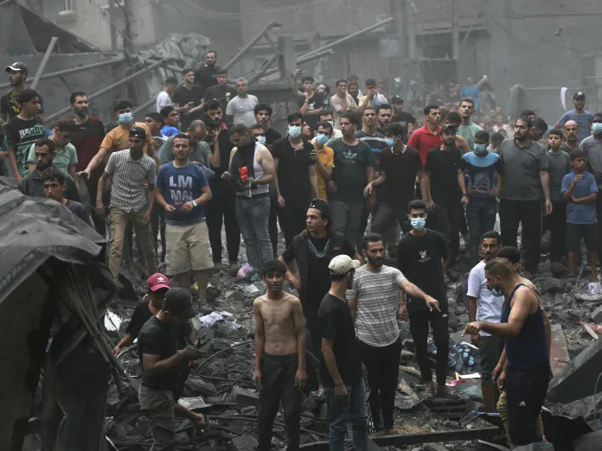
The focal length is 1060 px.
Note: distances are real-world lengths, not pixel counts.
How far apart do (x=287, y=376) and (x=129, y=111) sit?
4.96 metres

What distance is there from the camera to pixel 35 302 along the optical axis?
18.8 ft

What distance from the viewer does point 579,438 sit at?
7791mm

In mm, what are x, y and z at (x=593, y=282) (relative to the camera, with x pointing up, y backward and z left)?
(-762, -13882, -3876)

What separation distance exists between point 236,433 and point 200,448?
1.46 feet

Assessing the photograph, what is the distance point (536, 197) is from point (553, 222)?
665mm

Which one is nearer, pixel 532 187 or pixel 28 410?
pixel 28 410

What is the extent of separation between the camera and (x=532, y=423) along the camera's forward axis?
8.33 metres

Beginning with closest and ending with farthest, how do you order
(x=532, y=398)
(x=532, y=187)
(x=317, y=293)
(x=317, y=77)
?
(x=532, y=398) → (x=317, y=293) → (x=532, y=187) → (x=317, y=77)

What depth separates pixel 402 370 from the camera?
11.6m

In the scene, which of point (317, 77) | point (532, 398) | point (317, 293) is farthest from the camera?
point (317, 77)

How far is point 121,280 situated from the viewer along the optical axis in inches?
508

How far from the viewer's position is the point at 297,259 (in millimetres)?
10356

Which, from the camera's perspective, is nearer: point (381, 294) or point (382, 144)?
point (381, 294)

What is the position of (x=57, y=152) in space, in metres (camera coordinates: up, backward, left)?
(0.80, -11.78, 2.68)

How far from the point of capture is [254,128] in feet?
45.0

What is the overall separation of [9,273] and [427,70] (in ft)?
96.7

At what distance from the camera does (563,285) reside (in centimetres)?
1410

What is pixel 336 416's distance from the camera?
348 inches

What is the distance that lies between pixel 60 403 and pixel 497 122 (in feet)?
70.4

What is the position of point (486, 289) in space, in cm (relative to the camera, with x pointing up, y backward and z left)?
(-62, -1005, -177)

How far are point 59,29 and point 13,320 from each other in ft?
55.4

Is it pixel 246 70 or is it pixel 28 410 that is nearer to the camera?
pixel 28 410
